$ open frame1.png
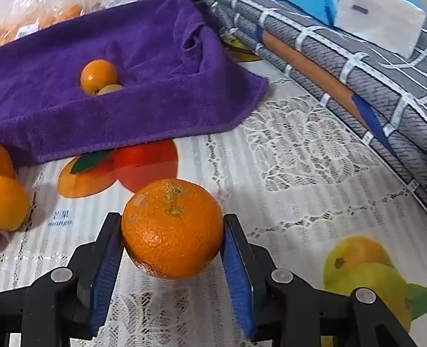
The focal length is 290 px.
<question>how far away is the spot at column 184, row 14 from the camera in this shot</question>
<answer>roughly 256mm</answer>
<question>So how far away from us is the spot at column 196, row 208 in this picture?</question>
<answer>roughly 108mm</answer>
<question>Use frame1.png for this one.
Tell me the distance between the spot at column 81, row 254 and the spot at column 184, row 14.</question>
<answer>roughly 252mm</answer>
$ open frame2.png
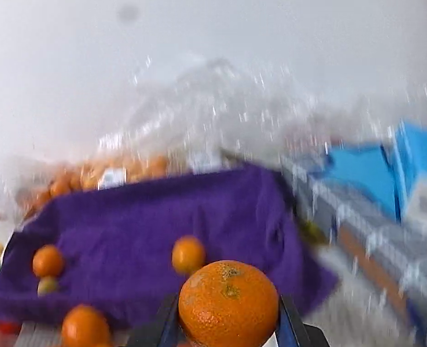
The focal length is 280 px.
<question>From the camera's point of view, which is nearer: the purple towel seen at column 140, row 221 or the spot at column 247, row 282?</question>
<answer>the spot at column 247, row 282</answer>
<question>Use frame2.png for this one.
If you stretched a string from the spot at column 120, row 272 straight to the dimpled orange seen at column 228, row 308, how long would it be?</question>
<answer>roughly 213mm</answer>
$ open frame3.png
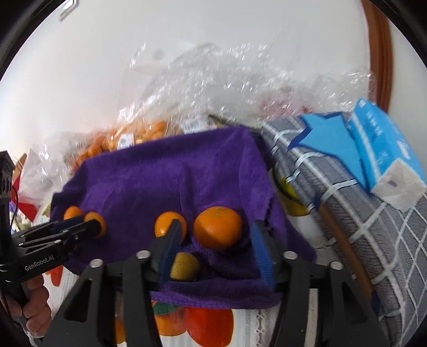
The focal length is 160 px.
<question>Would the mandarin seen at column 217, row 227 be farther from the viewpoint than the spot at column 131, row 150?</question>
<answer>no</answer>
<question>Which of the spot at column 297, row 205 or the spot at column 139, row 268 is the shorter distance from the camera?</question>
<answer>the spot at column 139, row 268</answer>
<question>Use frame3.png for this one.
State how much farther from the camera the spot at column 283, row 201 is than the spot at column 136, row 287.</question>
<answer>roughly 122mm</answer>
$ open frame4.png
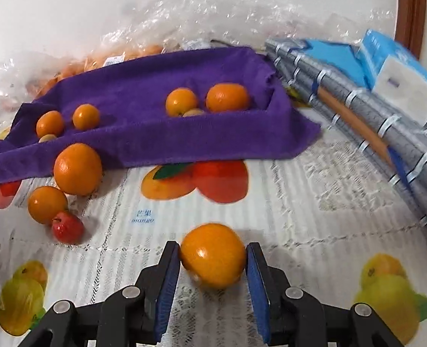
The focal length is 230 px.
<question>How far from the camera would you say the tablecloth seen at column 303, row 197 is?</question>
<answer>roughly 157mm</answer>
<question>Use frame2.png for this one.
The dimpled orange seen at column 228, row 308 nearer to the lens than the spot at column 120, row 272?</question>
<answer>yes</answer>
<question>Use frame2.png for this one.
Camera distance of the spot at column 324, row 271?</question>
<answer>roughly 223mm</answer>
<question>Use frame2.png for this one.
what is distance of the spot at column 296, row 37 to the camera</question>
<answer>roughly 440mm</answer>
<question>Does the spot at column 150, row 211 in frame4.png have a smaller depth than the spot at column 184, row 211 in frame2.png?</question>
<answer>yes</answer>
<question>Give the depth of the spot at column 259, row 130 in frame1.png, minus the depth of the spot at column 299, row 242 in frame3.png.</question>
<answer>58mm</answer>
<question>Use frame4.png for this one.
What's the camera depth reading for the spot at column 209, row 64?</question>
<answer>roughly 320mm</answer>
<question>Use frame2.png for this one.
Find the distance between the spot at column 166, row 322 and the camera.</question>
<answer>roughly 90mm</answer>
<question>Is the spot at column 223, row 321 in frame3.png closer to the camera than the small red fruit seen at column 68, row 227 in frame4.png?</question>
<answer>yes</answer>
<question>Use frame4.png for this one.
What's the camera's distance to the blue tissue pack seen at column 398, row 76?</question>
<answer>roughly 179mm</answer>
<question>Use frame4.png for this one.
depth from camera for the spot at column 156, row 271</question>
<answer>roughly 90mm</answer>
